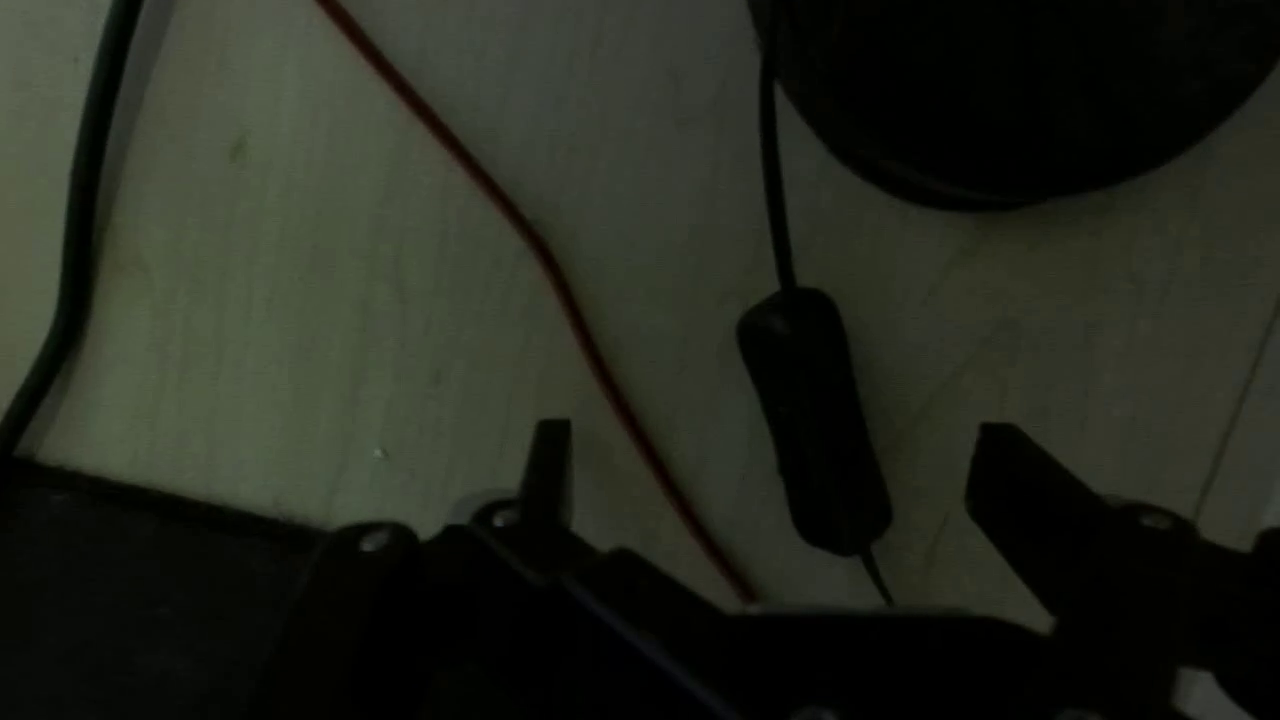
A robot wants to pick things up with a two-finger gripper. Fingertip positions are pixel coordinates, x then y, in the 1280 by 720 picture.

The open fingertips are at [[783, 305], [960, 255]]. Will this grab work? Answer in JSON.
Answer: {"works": false, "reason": "finger_hits_object"}

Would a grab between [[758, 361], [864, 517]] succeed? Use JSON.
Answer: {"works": false, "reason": "too_narrow"}

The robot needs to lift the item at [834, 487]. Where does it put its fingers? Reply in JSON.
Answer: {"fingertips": [[720, 450], [893, 390]]}

